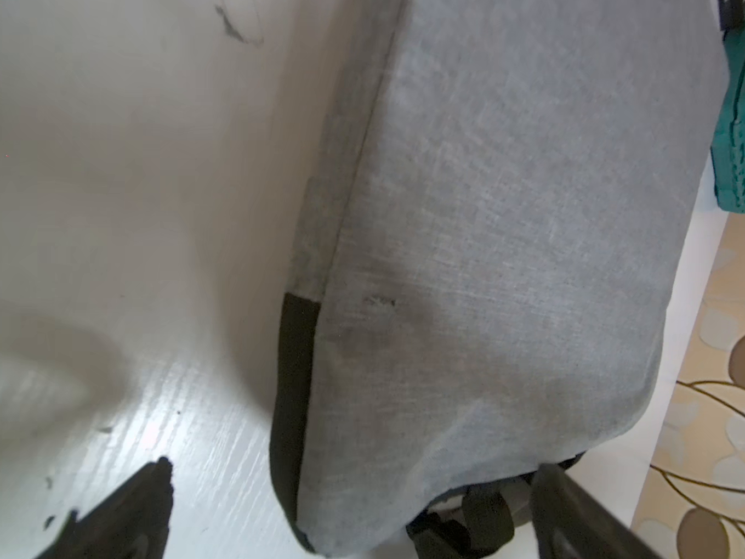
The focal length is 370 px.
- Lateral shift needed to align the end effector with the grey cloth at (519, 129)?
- 5.7 cm right.
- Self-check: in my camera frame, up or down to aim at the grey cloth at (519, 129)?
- Up.
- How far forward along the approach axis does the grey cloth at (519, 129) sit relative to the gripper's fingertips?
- 6.9 cm.
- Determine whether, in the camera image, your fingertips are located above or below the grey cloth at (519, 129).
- Below.
